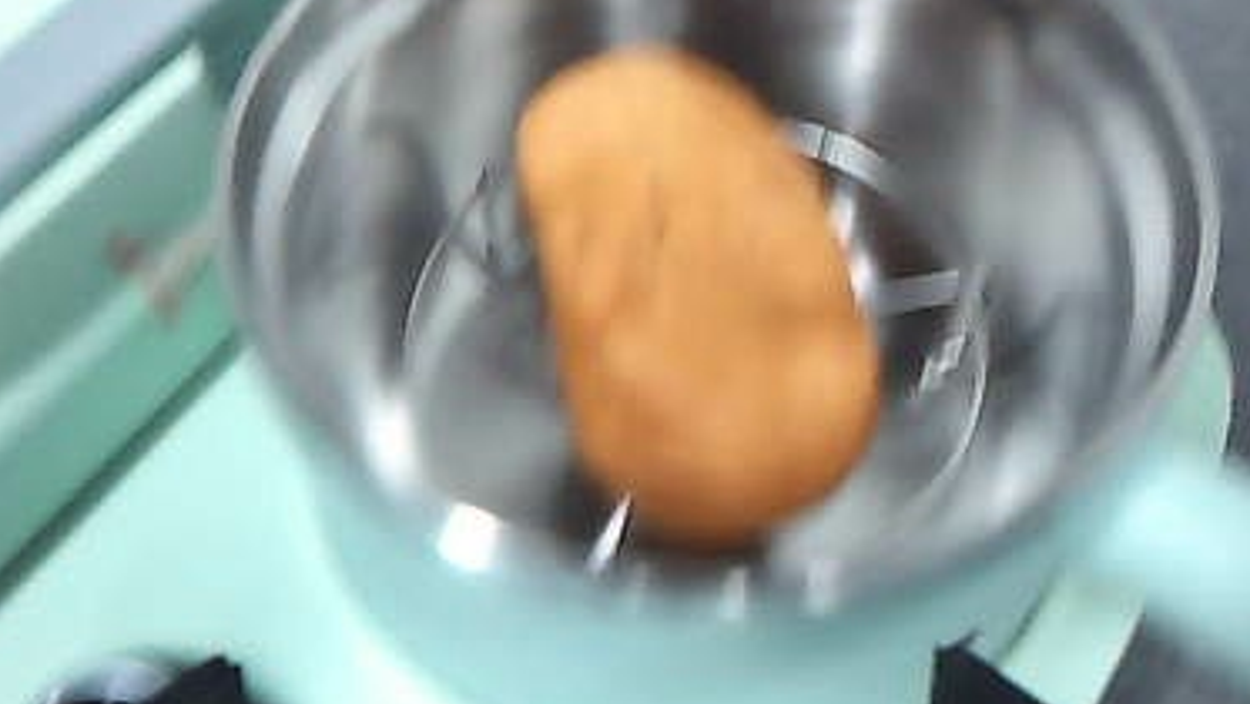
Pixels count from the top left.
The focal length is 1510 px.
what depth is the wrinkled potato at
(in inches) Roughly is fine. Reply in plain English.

Somewhere near 9 in.

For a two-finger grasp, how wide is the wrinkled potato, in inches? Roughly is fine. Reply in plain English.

2 in

